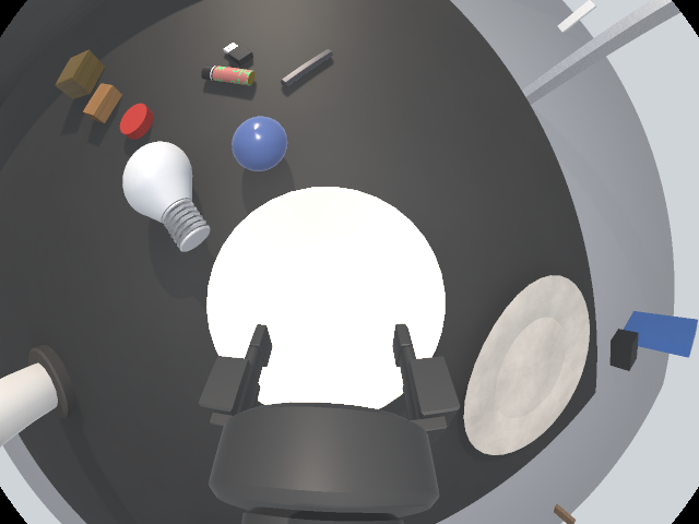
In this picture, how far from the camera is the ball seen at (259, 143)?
14.4cm.

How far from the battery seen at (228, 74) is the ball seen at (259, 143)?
9.8cm.

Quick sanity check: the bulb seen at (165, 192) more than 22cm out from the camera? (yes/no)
No.

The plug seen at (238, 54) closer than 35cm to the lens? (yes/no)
Yes.

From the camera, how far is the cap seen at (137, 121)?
14.9cm.

